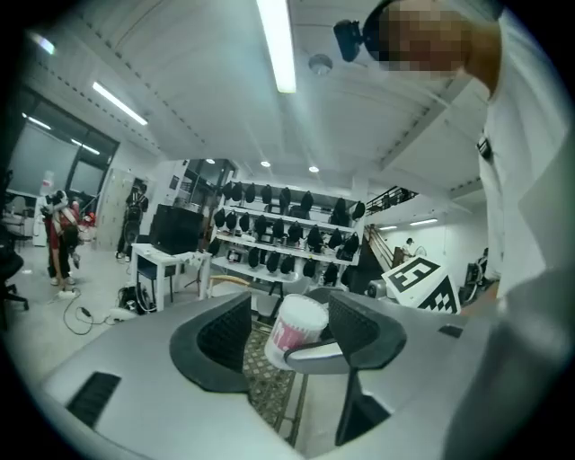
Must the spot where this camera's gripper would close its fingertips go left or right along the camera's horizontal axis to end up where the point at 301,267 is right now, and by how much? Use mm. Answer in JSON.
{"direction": "right", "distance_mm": 142}

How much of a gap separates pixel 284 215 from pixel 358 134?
1637 millimetres

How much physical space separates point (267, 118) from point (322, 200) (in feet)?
4.955

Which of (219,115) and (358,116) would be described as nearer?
(358,116)

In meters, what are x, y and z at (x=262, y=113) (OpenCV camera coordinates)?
(-0.402, -1.674, 1.619)

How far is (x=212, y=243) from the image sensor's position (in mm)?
1671

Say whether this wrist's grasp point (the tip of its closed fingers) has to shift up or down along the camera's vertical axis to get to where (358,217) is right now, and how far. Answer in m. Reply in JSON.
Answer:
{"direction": "up", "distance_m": 0.177}

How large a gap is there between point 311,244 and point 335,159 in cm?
180.8

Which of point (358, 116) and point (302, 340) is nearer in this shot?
point (302, 340)

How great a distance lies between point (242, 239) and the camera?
1739 millimetres

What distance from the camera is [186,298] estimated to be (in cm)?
152.4

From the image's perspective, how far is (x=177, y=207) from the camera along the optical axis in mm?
1096

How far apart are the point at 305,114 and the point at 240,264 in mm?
2276

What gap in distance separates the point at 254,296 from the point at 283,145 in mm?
2637

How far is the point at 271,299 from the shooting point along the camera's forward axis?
55.94 inches

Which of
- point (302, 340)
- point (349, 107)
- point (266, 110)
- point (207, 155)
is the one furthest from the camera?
point (207, 155)

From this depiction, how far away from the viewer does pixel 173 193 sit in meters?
3.575

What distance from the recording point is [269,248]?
167.2 centimetres

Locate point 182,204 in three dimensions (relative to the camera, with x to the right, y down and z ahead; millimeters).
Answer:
(-3844, -839, 4080)

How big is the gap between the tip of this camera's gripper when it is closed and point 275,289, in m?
1.701

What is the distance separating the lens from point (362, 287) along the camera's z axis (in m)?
1.239

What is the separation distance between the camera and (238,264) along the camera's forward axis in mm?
1790

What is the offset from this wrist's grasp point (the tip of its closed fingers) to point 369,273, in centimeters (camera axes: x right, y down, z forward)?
(86.1, 44.9, 121.1)

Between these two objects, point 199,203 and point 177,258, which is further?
point 199,203

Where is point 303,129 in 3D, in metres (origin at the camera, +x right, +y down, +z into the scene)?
(0.201, -1.523, 1.833)

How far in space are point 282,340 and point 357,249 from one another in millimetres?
1649

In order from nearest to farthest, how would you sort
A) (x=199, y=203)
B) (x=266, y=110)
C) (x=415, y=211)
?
(x=266, y=110) < (x=415, y=211) < (x=199, y=203)
